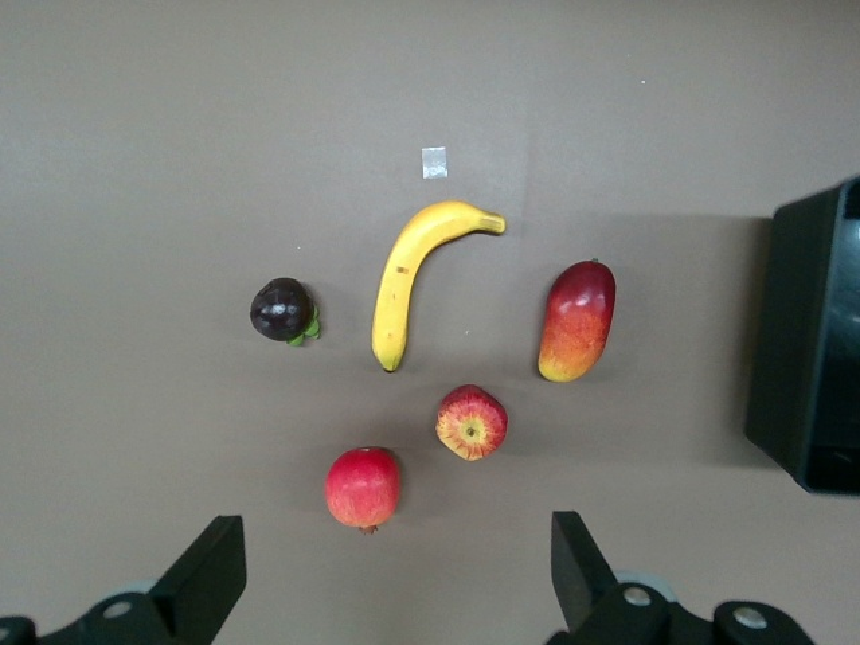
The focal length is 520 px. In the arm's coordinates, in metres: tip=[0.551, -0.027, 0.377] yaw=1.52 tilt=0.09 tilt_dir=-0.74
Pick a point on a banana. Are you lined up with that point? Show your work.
Banana: at (449, 221)
Going straight down, the gripper lands at: (445, 329)
Offset right in the image ≈ 0.006 m
Offset up in the image ≈ 0.109 m
Image right, in the arm's axes = (cos(yaw), sin(yaw)) = (cos(1.52), sin(1.52)) = (0.051, 0.999)
Image up, in the arm's axes = (-sin(yaw), cos(yaw)) = (-0.999, 0.051)
Move = offset right · image right + offset up · image up = 0.006 · (0.051, 0.999) + 0.109 · (-0.999, 0.051) = (-0.109, 0.012) m
Target = tip + move = (0.551, -0.027) + (-0.109, 0.012) = (0.442, -0.015) m
Distance to move = √((-0.109)² + 0.012²) = 0.110 m
Lined up (within 0.02 m)? 0.110 ≥ 0.02, so no
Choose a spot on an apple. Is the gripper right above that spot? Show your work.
Apple: at (473, 419)
Going straight down, the gripper lands at: (445, 329)
Offset right in the image ≈ 0.027 m
Offset up in the image ≈ -0.078 m
Image right, in the arm's axes = (cos(yaw), sin(yaw)) = (cos(1.52), sin(1.52)) = (0.051, 0.999)
Image up, in the arm's axes = (-sin(yaw), cos(yaw)) = (-0.999, 0.051)
Move = offset right · image right + offset up · image up = 0.027 · (0.051, 0.999) + (-0.078) · (-0.999, 0.051) = (0.079, 0.023) m
Target = tip + move = (0.551, -0.027) + (0.079, 0.023) = (0.630, -0.004) m
Distance to move = √(0.079² + 0.023²) = 0.082 m
Lined up (within 0.02 m)? 0.082 ≥ 0.02, so no
